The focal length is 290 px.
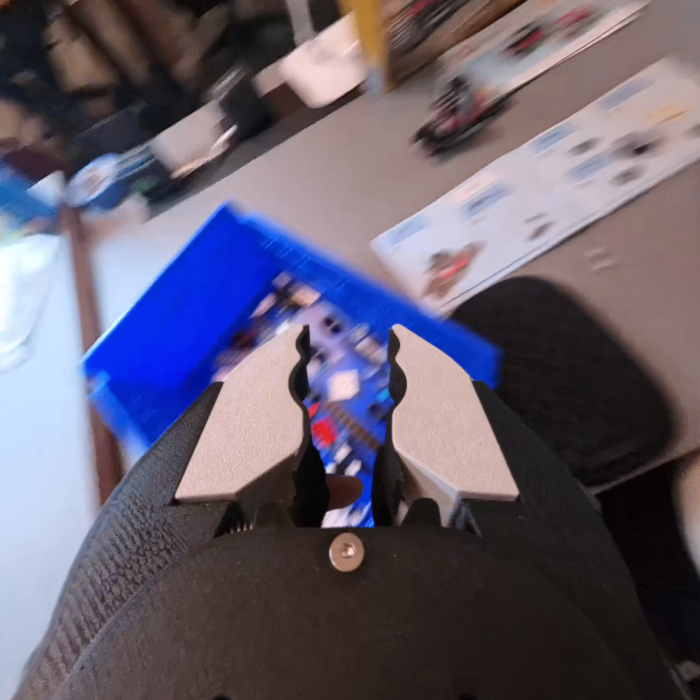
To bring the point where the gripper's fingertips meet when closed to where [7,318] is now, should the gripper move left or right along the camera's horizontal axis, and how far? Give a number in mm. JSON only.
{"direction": "left", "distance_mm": 454}

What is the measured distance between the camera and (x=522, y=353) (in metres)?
0.260

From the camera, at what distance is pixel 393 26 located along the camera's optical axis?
1.203ft

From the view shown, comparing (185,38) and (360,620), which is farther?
(185,38)

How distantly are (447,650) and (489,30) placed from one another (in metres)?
0.645

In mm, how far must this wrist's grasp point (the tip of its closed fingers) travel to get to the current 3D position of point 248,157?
454

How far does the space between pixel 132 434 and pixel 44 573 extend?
20.1 centimetres

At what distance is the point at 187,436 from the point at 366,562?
0.053 meters

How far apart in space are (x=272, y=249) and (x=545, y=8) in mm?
512

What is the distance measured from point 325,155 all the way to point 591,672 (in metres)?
0.501

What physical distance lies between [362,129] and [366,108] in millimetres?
40

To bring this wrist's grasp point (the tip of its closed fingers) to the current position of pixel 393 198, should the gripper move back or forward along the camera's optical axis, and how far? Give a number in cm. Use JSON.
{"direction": "forward", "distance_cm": 22.4}

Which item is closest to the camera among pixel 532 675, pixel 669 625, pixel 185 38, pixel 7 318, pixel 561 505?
pixel 532 675

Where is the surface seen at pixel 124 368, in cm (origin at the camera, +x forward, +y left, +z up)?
(28.7, 22.1, -1.8)

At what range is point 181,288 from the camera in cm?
29.3

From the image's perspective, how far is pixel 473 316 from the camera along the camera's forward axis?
281 millimetres

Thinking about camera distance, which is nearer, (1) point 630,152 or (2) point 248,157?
(1) point 630,152

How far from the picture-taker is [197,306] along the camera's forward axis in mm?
313

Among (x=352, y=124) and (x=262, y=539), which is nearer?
(x=262, y=539)

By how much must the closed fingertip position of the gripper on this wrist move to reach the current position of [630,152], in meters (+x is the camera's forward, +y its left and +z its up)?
(0.169, -0.300, 0.201)

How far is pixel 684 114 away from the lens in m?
0.312

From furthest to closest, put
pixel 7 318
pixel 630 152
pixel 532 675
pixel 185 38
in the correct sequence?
pixel 185 38 > pixel 7 318 > pixel 630 152 > pixel 532 675

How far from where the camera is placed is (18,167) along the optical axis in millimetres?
1533

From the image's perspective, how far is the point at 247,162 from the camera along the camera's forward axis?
453mm

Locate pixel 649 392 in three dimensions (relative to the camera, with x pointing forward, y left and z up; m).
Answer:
(0.229, -0.233, -0.033)

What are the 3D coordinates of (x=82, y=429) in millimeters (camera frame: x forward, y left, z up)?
(329, 299, -89)

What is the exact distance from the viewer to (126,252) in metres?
0.453
